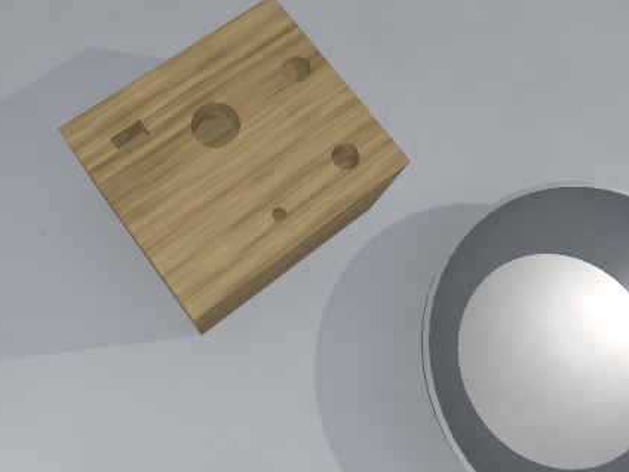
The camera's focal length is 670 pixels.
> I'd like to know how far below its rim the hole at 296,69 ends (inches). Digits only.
0.2
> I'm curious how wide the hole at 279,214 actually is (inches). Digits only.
0.2
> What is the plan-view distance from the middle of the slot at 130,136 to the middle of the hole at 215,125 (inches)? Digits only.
1.3
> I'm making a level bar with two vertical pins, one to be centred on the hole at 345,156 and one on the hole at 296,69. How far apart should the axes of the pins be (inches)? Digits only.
1.6
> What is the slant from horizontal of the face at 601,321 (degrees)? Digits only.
0
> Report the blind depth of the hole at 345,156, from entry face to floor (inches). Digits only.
0.6
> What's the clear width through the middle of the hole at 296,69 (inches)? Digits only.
0.5
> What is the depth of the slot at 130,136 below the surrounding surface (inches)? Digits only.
0.5
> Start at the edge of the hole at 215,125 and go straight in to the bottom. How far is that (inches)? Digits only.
0.7
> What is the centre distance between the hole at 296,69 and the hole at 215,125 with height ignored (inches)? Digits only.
1.6
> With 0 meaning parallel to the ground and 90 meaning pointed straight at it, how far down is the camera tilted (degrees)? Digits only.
76
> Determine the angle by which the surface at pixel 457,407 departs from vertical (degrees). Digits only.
44
